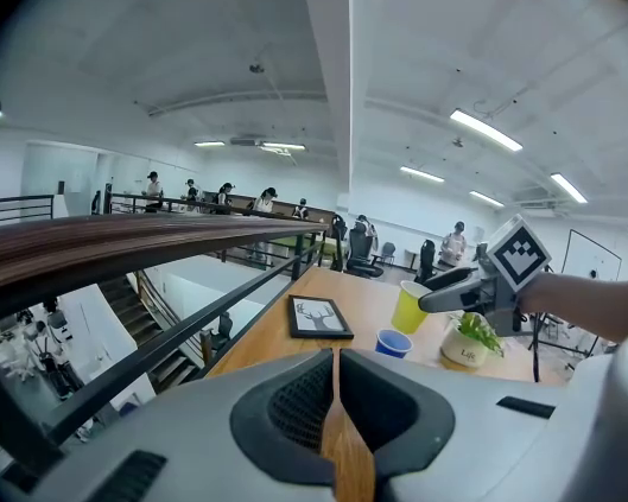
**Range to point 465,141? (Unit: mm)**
Point 465,141 sits about 2824 mm away.

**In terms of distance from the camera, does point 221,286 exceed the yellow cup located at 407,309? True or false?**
True.

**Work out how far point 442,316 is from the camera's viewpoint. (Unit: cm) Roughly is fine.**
62 cm from the camera.

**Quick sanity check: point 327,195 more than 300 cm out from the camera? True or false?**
True.

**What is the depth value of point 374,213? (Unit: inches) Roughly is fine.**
That's 215 in.

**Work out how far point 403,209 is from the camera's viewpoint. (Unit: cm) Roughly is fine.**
It's 529 cm away.

